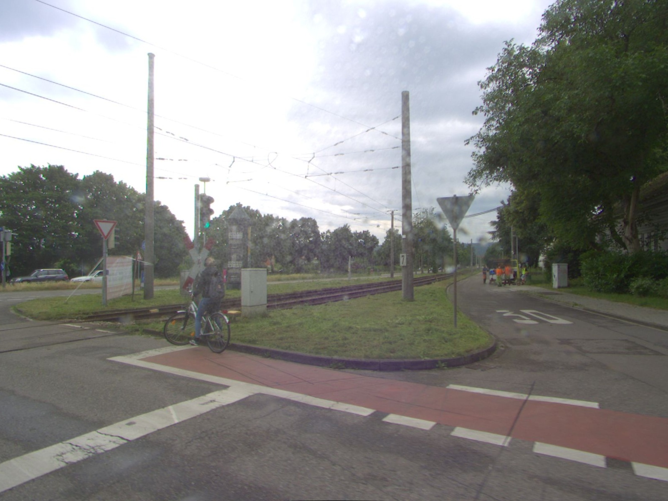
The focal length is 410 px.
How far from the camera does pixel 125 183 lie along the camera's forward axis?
59080 mm

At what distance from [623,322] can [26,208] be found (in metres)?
54.2

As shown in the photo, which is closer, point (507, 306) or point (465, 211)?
point (465, 211)

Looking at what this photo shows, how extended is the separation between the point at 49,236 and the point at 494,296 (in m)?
46.7

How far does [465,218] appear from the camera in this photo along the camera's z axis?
30.1ft

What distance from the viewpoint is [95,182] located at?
173 feet

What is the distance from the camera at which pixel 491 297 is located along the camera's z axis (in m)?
22.8

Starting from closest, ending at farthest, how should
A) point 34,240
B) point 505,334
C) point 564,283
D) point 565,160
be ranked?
point 505,334 < point 565,160 < point 564,283 < point 34,240

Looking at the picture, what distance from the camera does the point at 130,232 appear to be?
54368mm

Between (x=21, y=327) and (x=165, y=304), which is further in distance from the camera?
(x=165, y=304)

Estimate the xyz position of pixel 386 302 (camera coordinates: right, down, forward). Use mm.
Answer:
(2172, 2081, 16995)

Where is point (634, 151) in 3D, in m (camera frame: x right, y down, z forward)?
(12.97, -4.09, 17.85)

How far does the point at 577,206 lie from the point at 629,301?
7.98m

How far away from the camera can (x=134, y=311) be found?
1537 centimetres

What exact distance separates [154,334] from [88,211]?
48.5m

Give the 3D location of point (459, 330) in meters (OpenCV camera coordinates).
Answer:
(2.67, 1.65, 8.71)

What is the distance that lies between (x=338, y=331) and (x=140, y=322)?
6.20 metres

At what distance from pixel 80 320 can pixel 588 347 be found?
13.8 meters

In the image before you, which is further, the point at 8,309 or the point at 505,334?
the point at 8,309

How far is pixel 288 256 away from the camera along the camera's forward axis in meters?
78.8

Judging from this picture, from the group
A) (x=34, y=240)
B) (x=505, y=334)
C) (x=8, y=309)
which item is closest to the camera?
(x=505, y=334)

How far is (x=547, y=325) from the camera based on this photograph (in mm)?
11470

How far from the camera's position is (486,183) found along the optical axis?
2541cm
